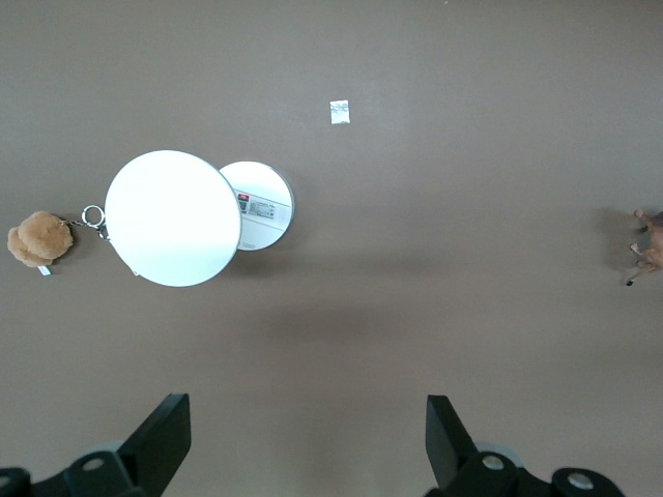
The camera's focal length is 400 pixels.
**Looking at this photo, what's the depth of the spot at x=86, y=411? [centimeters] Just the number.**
61.3

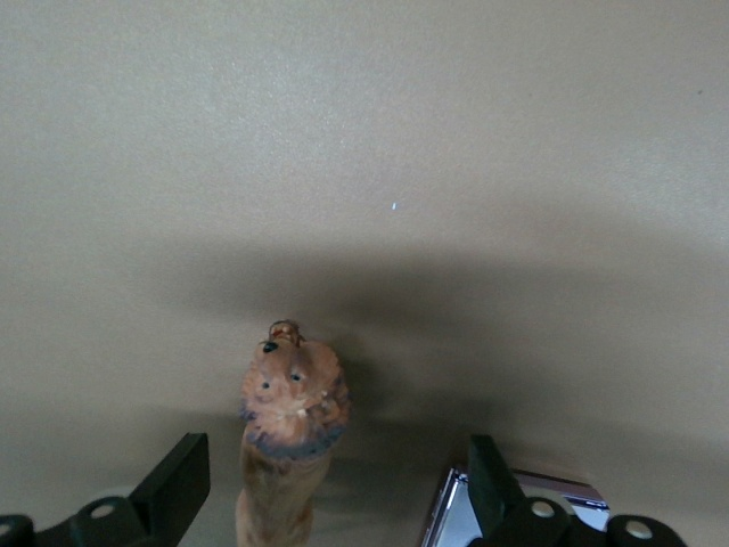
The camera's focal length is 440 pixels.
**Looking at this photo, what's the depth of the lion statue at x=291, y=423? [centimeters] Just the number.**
11.8

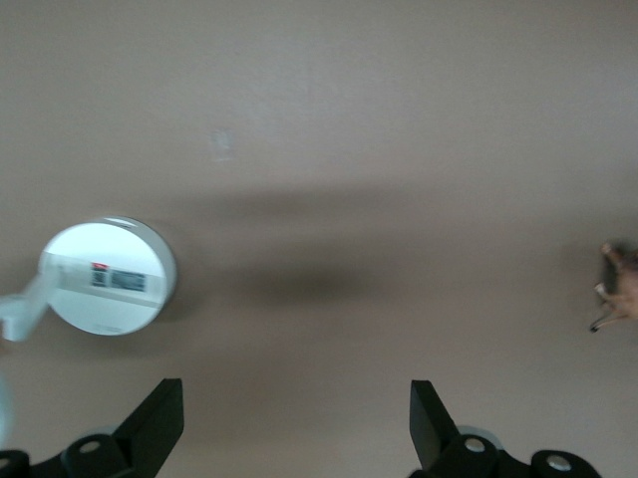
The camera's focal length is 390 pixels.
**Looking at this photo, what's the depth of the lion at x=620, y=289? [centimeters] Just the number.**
43.6

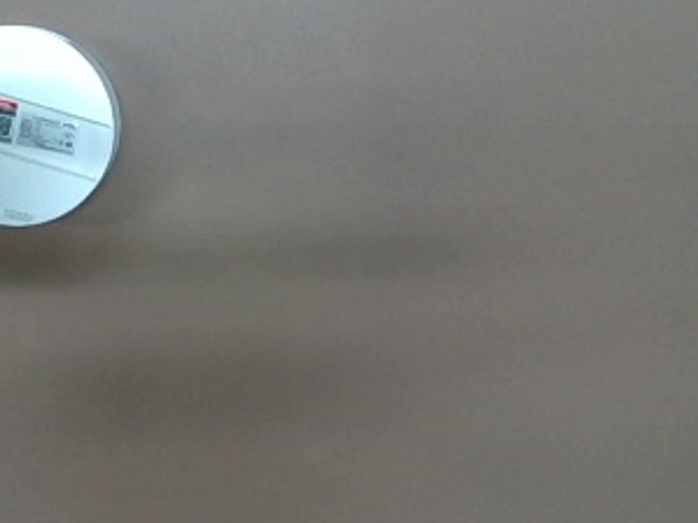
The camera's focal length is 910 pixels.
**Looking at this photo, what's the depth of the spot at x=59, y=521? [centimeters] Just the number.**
59.3

